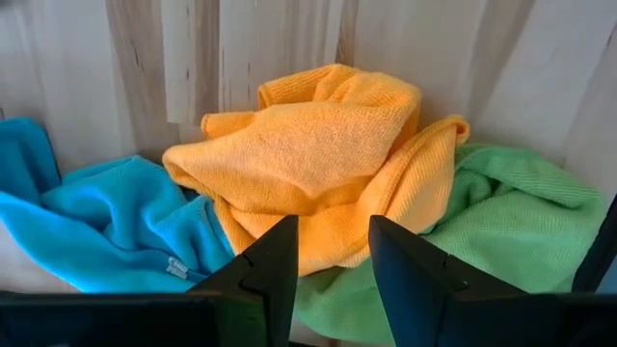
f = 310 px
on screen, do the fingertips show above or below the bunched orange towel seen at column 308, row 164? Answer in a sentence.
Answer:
The fingertips appear below the bunched orange towel seen at column 308, row 164 in the picture.
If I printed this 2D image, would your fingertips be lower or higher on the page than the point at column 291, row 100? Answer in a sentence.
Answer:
The fingertips are lower in the 2D image.
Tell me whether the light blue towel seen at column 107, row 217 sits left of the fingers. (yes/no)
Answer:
Yes.
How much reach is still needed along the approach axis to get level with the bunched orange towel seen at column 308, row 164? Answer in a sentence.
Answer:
The axial distance from the jaws to the bunched orange towel seen at column 308, row 164 is 98 mm.
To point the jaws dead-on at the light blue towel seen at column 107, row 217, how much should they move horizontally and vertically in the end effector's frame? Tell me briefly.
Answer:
It's 184 mm left and 68 mm down.
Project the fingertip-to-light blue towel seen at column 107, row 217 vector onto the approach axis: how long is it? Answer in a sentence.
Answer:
Only counting the approach direction, the light blue towel seen at column 107, row 217 is forward of the fingertip plane by 139 mm.
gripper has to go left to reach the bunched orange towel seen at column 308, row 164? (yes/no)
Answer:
Yes.
